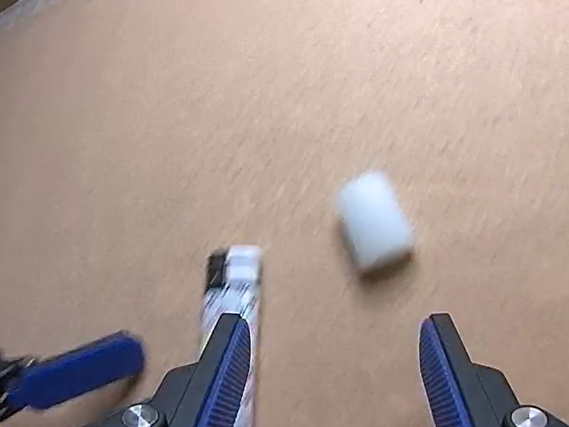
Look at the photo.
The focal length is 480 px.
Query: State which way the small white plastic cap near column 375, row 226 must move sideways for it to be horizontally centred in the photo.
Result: left
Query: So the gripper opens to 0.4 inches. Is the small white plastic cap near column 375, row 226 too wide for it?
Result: yep
